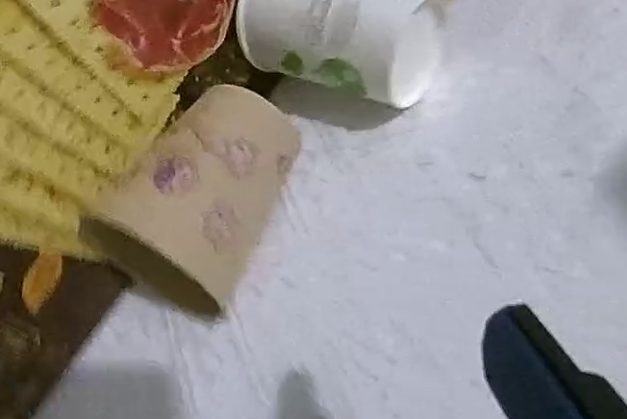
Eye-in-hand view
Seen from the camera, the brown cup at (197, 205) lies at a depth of 23.6 centimeters.
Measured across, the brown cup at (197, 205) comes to 6.2 centimeters.
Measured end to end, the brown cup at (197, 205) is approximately 10.7 centimeters.
